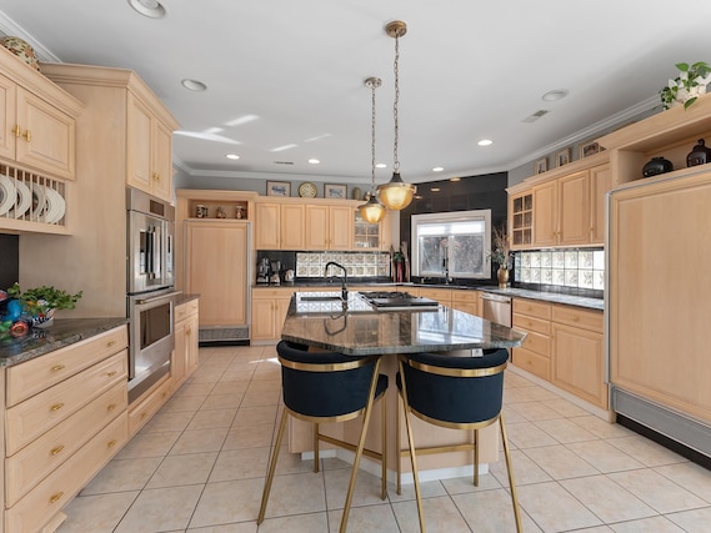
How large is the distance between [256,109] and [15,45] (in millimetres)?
1664

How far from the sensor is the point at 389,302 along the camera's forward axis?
2697 millimetres

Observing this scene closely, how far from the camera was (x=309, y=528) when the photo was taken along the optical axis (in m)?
1.63

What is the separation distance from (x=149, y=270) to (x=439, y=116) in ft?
9.44

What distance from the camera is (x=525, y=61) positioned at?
2408mm

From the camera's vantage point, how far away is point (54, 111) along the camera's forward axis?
6.85 ft

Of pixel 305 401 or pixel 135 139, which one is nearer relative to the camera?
pixel 305 401

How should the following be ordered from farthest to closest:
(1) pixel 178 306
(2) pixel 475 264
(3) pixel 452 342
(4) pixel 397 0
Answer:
(2) pixel 475 264 → (1) pixel 178 306 → (4) pixel 397 0 → (3) pixel 452 342

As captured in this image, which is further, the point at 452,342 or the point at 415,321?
the point at 415,321

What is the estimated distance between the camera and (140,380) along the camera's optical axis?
243cm

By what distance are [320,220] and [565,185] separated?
3375 millimetres

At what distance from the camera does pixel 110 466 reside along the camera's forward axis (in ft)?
7.12

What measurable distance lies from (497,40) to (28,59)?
2.72m

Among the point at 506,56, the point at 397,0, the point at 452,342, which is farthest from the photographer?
the point at 506,56

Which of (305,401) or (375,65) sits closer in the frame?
(305,401)

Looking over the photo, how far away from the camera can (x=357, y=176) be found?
5790 mm

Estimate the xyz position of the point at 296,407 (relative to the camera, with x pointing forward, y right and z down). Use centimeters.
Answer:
(160, -27, 65)

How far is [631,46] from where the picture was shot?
7.21 ft

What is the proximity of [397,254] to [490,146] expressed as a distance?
235 centimetres

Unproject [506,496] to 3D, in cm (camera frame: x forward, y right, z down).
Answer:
(184, 82, 124)

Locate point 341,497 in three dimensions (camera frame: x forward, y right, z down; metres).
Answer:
(1.84, -0.07, 1.22)

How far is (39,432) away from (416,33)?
284cm

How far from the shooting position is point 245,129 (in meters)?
3.76
